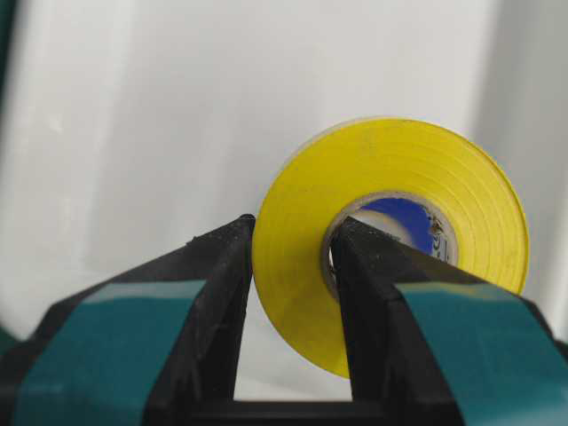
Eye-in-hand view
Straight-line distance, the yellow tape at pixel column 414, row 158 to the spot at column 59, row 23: 6.9 in.
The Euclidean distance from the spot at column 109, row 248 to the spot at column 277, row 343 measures 3.4 in.
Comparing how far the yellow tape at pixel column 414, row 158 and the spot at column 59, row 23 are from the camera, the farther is the spot at column 59, row 23.
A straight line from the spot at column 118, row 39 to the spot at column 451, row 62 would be 5.8 in long.
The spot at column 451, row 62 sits 9.7 in from the camera.
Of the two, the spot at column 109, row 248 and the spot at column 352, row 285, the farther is the spot at column 109, row 248.
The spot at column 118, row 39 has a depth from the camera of 10.0 in.
